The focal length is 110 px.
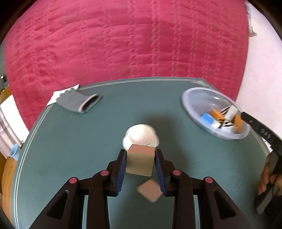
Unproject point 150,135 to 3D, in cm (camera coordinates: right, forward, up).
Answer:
(1.6, 19.3, -2.0)

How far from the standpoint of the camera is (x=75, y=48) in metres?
0.311

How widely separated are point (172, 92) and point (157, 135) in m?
0.203

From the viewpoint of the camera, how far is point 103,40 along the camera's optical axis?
32.5cm

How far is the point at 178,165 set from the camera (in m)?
0.170

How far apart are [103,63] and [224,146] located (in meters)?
0.503

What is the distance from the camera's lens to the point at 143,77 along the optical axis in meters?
0.453

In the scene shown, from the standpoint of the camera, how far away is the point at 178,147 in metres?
0.198

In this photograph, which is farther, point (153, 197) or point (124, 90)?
point (124, 90)

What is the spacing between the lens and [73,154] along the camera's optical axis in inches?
7.19

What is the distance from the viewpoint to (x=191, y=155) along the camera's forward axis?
7.21 inches

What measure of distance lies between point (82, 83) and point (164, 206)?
520 millimetres

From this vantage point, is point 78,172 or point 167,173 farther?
point 78,172

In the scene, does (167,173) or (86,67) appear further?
(86,67)

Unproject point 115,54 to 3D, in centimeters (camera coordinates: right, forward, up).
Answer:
(-10.7, 37.5, 28.8)

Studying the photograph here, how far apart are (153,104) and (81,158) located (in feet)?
0.744

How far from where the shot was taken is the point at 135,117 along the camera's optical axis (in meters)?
0.261
